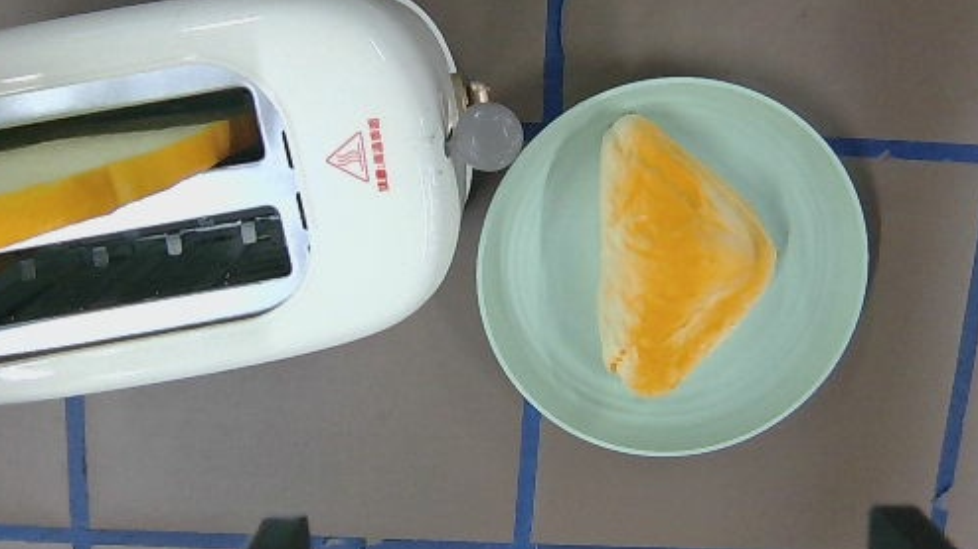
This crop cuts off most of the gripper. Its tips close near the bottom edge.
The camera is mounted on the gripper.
Prompt: Would the red warning triangle at column 346, row 158 remain out ahead of the end effector after it moves 9 cm forward? Answer yes or no.
Response: yes

Prompt: How much should the hand move in the plane at right angles to the fingers to point right at the pale green round plate at column 540, row 237?
Response: 0.0 cm to the left, 0.9 cm up

Prompt: Question for the scene: gripper goes 70 cm ahead in its facing direction — is the pale green round plate at column 540, row 237 still beyond it? Answer yes or no.
Response: no

Prompt: What vertical offset, in the gripper frame, lies between the red warning triangle at column 346, row 158 and the gripper's approach axis?
Response: 5.8 cm up

